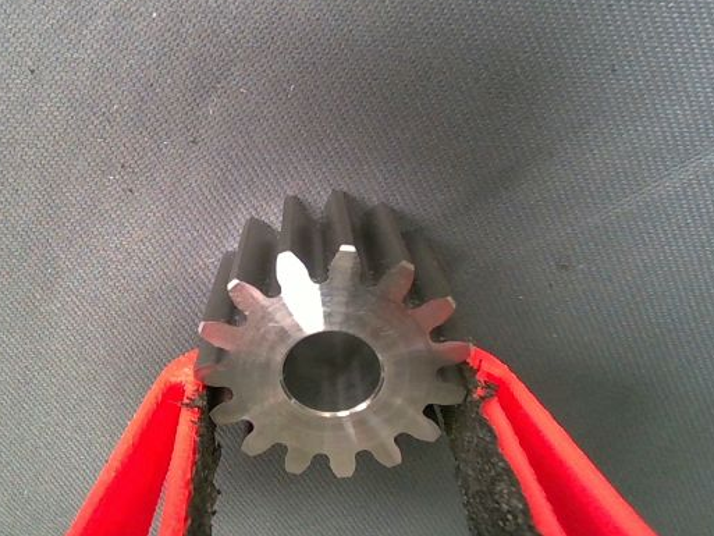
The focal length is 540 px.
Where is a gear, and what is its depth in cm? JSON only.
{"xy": [330, 365], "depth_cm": 8.5}
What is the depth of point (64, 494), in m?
0.126
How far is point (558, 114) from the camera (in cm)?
8.8
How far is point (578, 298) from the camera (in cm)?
10.1
